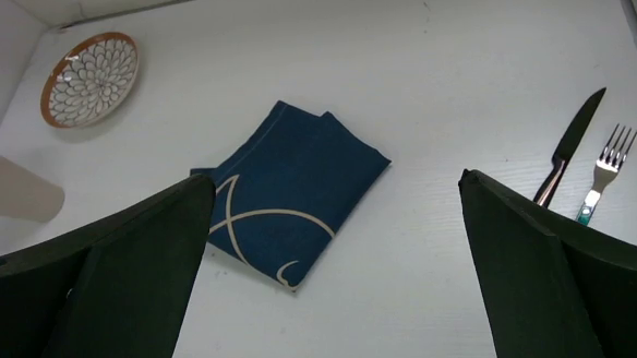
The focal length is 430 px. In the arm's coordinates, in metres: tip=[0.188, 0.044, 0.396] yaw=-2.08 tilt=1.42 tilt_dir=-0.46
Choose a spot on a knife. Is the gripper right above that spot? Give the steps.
Knife: pixel (569, 146)
Spot straight below the gripper: (448, 316)
Offset right in the image ≈ 0.164 m
Offset up in the image ≈ 0.176 m
Image right, in the arm's axes = (cos(yaw), sin(yaw)) = (cos(-2.08), sin(-2.08)) = (-0.487, -0.873)
Image up, in the arm's axes = (-sin(yaw), cos(yaw)) = (0.873, -0.487)
Move = offset right * image right + offset up * image up = 0.164 * (-0.487, -0.873) + 0.176 * (0.873, -0.487) = (0.074, -0.229) m
New position = tip + move = (0.188, 0.044) + (0.074, -0.229) = (0.262, -0.185) m
Length of the move = sqrt(0.074^2 + (-0.229)^2) = 0.241 m
Lined up (within 0.02 m)? 0.241 >= 0.02, so no
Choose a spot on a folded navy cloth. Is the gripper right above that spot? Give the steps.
Folded navy cloth: pixel (292, 188)
Spot straight below the gripper: (448, 316)
Offset right in the image ≈ -0.175 m
Offset up in the image ≈ 0.156 m
Image right, in the arm's axes = (cos(yaw), sin(yaw)) = (cos(-2.08), sin(-2.08)) = (-0.487, -0.873)
Image up, in the arm's axes = (-sin(yaw), cos(yaw)) = (0.873, -0.487)
Move = offset right * image right + offset up * image up = -0.175 * (-0.487, -0.873) + 0.156 * (0.873, -0.487) = (0.221, 0.077) m
New position = tip + move = (0.188, 0.044) + (0.221, 0.077) = (0.409, 0.121) m
Length of the move = sqrt(0.221^2 + 0.077^2) = 0.234 m
Lined up (within 0.02 m)? 0.234 >= 0.02, so no
